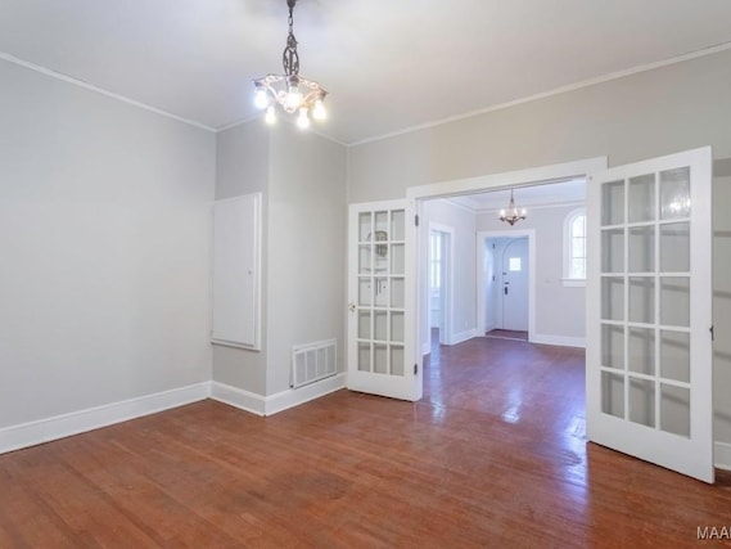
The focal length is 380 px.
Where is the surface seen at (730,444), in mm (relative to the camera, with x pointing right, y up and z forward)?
(2380, -1107, 2463)

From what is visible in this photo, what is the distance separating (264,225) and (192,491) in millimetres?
2223

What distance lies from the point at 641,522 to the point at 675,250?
1686mm

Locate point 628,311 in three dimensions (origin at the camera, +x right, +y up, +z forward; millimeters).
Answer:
(1899, -269, 2730)

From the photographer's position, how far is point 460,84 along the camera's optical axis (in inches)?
120

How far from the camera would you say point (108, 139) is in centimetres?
327

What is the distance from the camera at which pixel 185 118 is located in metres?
3.78

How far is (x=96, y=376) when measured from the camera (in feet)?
10.5

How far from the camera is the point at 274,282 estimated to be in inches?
144

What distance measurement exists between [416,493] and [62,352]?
2867 millimetres

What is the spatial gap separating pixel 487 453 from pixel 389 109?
300 centimetres

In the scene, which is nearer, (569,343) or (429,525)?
(429,525)

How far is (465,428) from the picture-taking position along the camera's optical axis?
318 cm

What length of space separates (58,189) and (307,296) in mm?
2244

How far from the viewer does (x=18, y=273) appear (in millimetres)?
2798

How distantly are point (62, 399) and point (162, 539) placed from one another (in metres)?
1.84

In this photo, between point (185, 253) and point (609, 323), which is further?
point (185, 253)

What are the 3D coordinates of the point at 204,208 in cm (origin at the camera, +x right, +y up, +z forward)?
(-168, 68, 400)

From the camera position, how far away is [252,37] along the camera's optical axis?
249cm

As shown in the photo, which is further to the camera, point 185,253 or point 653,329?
point 185,253

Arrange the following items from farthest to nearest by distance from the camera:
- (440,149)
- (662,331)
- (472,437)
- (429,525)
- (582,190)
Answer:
(582,190), (440,149), (472,437), (662,331), (429,525)

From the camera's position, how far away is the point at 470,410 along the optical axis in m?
3.61

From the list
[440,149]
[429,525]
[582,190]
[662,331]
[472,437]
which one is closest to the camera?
[429,525]
